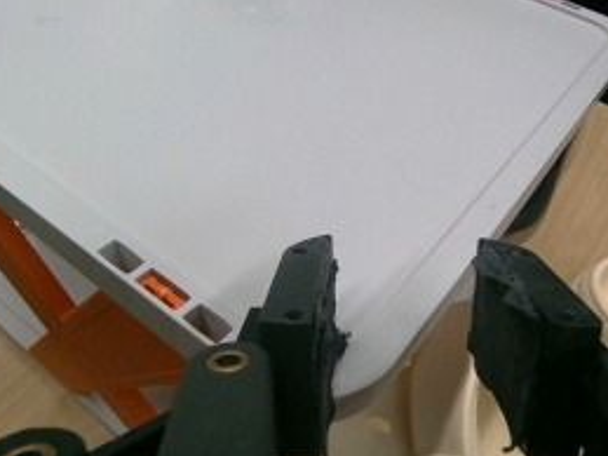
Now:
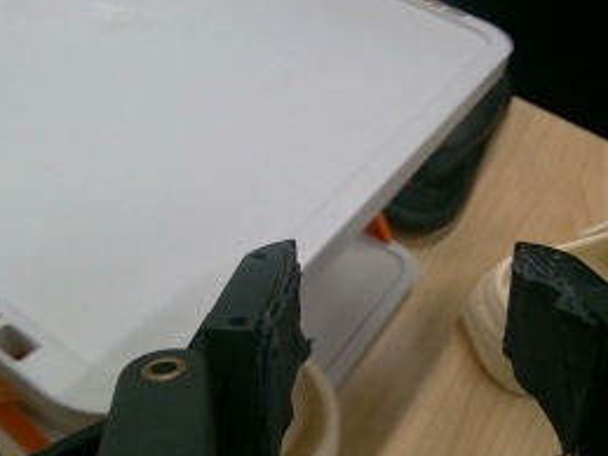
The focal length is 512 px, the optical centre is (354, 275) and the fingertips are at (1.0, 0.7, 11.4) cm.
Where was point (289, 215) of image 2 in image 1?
[434, 209]
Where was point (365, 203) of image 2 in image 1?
[518, 195]
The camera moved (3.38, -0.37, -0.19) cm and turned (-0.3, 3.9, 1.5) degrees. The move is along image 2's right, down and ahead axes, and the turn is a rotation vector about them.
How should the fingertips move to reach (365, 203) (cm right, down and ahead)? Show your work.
Same point in image 1: (518, 195)
Lens distortion: small
With the camera's turn undone = (518, 195) rotated by (0.3, -3.9, -1.5) degrees = (478, 190)
Disparity in x = 478 - 365 = 113 px
Pixels from centre = 478 - 354 = 124 px
Depth = (focal length * move right - pixels from centre * move ahead) / disparity = (512 * 3.38 - 124 * (-0.19)) / 113 = (1730.56 - (-23.56)) / 113 = 1754.12 / 113 = 15.5 cm
Right of the camera = (x - centre x) * depth / focal length = (365 - 354) * 15.5 / 512 = 0.3 cm
Down from the camera = (y - centre y) * depth / focal length = (203 - 275) * 15.5 / 512 = -2.2 cm
Offset = (right, down, depth) - fingertips = (0.3, -2.2, 15.5) - (1.0, 0.7, 11.4) = (-0.7, -2.9, 4.1) cm
Between the fingers? no
